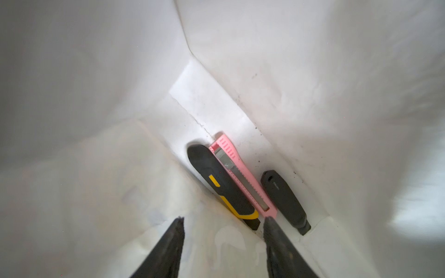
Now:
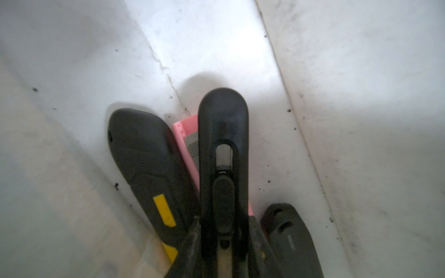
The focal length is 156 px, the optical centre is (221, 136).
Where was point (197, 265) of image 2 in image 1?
on the gripper
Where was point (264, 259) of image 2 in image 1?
on the gripper
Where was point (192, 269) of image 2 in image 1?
on the gripper
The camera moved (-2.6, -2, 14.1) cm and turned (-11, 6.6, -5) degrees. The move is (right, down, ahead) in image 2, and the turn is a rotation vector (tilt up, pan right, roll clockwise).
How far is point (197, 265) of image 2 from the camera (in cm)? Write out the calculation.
Match in image 1: it moves with the camera, so can't triangulate
Estimated depth ~ 7.0 cm
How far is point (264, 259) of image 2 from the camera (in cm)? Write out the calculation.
Match in image 1: it moves with the camera, so can't triangulate
Estimated depth ~ 6.3 cm
